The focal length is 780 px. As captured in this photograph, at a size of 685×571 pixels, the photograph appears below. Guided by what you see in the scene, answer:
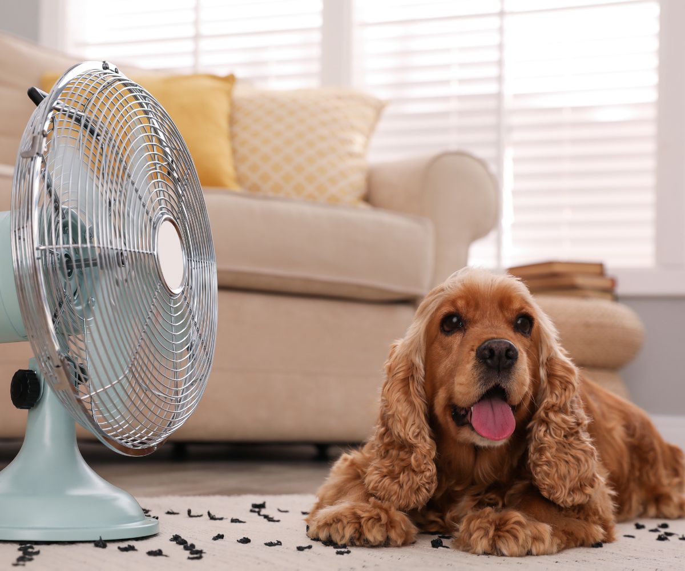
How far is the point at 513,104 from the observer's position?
4254 mm

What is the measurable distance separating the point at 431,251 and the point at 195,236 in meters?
1.42

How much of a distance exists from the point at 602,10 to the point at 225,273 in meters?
2.82

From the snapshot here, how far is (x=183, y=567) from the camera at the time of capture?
1.12 metres

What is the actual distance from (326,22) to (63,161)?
357 cm

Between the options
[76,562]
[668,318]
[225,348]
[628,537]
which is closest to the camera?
[76,562]

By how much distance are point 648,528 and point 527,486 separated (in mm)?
393

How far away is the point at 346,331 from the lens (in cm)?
263

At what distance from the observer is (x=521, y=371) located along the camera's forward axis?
1.37m

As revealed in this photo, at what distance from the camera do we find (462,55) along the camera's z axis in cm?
430

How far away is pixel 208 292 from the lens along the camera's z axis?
1.47 meters

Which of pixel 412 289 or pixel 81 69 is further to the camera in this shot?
pixel 412 289

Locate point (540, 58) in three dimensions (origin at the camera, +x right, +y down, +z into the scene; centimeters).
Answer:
(106, -122, 421)

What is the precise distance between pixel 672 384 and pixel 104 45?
3724 millimetres

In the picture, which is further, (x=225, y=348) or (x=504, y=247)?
(x=504, y=247)

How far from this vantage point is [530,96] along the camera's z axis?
424 centimetres

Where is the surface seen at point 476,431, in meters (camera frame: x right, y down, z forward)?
(0.23, 0.25, 1.36)

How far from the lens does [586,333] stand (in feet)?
11.2

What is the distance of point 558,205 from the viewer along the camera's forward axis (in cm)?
416

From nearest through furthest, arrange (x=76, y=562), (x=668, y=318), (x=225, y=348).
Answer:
(x=76, y=562) → (x=225, y=348) → (x=668, y=318)

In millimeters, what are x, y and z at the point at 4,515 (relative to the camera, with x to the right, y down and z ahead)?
(-530, 361, 1229)

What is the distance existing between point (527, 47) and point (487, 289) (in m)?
3.14

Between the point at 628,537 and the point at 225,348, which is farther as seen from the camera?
the point at 225,348
